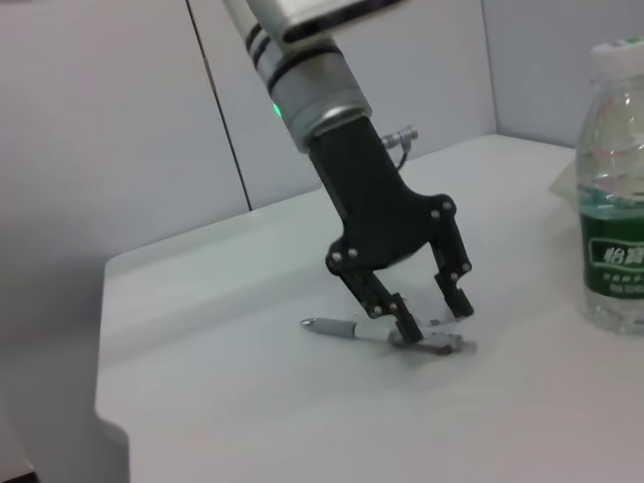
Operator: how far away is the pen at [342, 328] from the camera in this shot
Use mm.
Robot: About 483 mm from the camera.
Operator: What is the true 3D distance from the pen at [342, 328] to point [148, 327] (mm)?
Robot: About 209 mm, straight-line.
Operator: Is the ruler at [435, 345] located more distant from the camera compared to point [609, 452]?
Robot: yes
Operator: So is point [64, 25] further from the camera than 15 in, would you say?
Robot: yes
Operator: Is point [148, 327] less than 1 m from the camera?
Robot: yes
